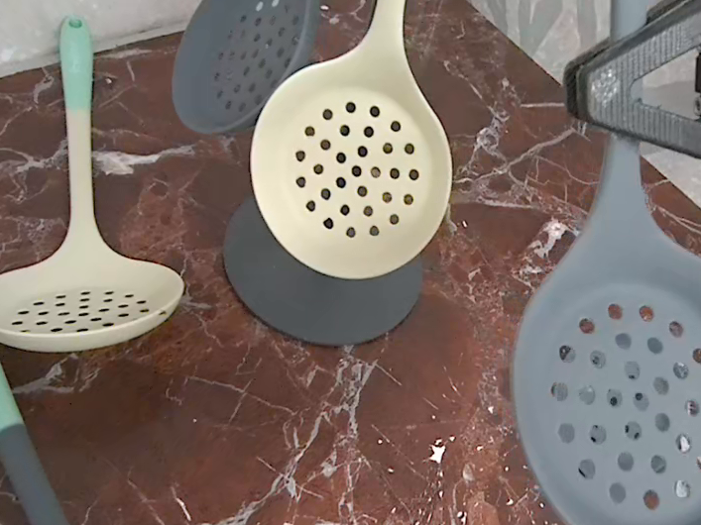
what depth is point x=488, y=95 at 66.5 cm.
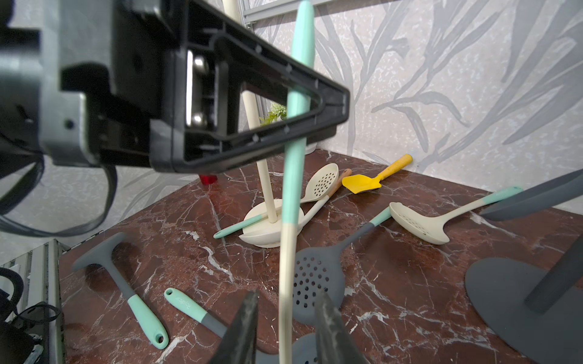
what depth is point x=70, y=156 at 6.2 cm.
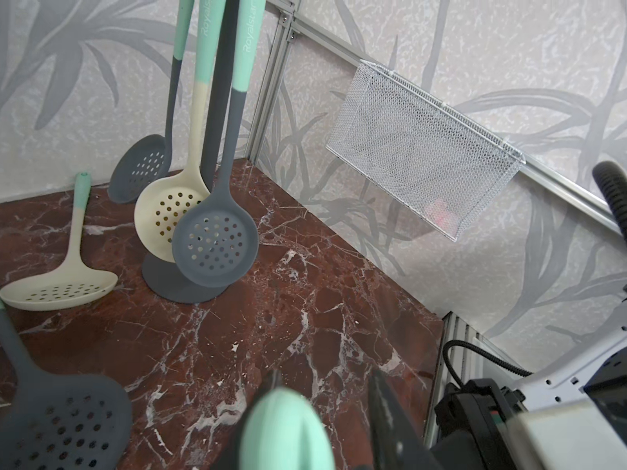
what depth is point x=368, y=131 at 62.6 cm.
